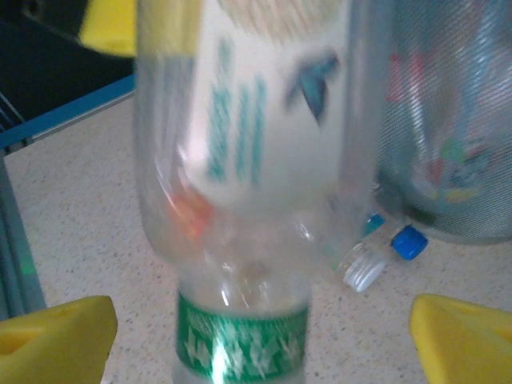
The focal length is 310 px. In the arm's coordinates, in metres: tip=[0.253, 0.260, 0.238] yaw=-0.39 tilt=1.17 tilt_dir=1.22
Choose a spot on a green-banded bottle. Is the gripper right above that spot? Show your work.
Green-banded bottle: pixel (240, 344)
Spot straight below the gripper: (261, 311)
Error right in the picture ≈ -0.004 m
Error up in the picture ≈ -0.010 m
Picture right, in the arm's axes = (cos(yaw), sin(yaw)) = (cos(-0.39), sin(-0.39)) = (0.925, -0.380)
Picture up, in the arm's axes = (-sin(yaw), cos(yaw)) = (0.380, 0.925)
Move = error right × picture right + error up × picture up = -0.004 × (0.925, -0.380) + (-0.010) × (0.380, 0.925) = (-0.007, -0.008) m
New position = tip + move = (0.253, 0.260) + (-0.007, -0.008) = (0.246, 0.252) m
Distance to move = √((-0.007)² + (-0.008)²) = 0.011 m
Lined up (within 0.02 m)? 0.011 < 0.02, so yes
